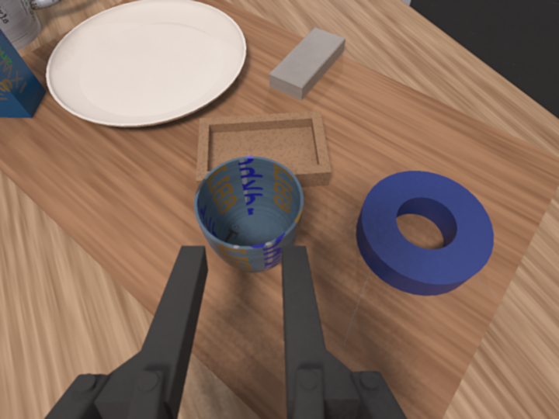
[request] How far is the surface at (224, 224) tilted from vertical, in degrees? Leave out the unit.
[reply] 18
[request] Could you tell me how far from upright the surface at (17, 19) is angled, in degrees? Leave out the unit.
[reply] 7
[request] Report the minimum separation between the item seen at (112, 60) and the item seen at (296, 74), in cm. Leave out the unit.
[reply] 2.1
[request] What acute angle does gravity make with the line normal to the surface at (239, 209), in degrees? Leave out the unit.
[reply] 73
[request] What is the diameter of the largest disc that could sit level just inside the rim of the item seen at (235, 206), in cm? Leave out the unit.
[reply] 4.8
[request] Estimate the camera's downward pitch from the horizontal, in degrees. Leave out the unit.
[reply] 60
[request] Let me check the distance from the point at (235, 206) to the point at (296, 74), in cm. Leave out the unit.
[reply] 11.9
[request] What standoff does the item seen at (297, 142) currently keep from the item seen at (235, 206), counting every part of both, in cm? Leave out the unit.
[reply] 1.3
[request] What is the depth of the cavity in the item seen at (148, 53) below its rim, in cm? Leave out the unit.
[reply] 1.0
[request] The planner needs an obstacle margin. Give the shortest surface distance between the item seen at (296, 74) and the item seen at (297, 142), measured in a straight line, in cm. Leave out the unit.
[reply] 2.6
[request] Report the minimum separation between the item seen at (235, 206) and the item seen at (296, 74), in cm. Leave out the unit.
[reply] 9.6
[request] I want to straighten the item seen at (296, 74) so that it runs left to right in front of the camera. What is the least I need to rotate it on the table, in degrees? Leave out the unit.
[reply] 57
